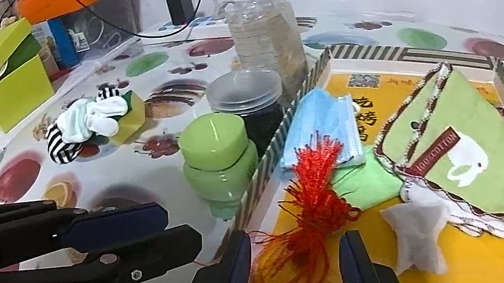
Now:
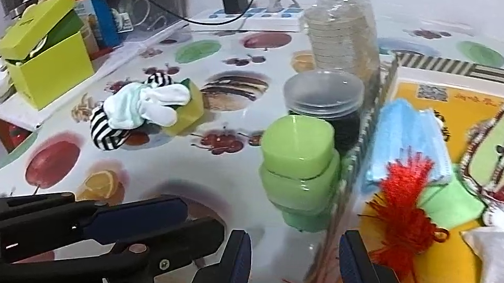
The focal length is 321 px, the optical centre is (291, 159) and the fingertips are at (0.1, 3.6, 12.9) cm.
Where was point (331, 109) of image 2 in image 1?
[249, 104]
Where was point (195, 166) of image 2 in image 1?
[137, 170]
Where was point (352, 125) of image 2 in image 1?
[275, 118]
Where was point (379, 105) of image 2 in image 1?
[300, 96]
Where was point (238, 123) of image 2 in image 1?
[176, 128]
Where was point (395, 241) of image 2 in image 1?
[305, 222]
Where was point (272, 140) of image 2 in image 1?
[189, 138]
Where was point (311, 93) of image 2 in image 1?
[233, 91]
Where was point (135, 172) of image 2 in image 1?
[87, 181]
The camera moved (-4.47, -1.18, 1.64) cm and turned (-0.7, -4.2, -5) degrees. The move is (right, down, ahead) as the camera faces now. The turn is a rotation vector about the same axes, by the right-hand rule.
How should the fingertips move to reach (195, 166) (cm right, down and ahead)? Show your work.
Match in image 1: (137, 170)
Lens distortion: too large to triangulate
Depth ≈ 29.7 cm
Right of the camera ≈ -9.2 cm
Down from the camera ≈ 0.6 cm
From the fingertips = (right, down, depth) - fingertips = (-9.2, 0.6, 29.7) - (0.1, 3.6, 12.9) = (-9.3, -3.0, 16.8) cm
If I closed now, would that point be between the fingertips? no
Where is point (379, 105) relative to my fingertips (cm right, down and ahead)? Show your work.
Match in image 1: (300, 96)
Lens distortion: small
With the camera's turn undone = (300, 96) rotated by (0.7, 4.2, 5) degrees = (329, 94)
Parallax in x = 329 - 379 = -50 px
Pixels from centre = 329 - 291 = 38 px
Depth = (focal length · move right - pixels from centre · move ahead) / parallax = (321 · (-4.47) - 38 · 1.64) / (-50) = (-1434.87 - 62.32) / (-50) = -1497.19 / (-50) = 29.9 cm
Right of the camera ≈ 8.4 cm
Down from the camera ≈ -5.3 cm
From the fingertips = (right, down, depth) - fingertips = (8.4, -5.3, 29.9) - (0.1, 3.6, 12.9) = (8.3, -8.9, 17.0) cm
If I closed now, would that point be between the fingertips? no
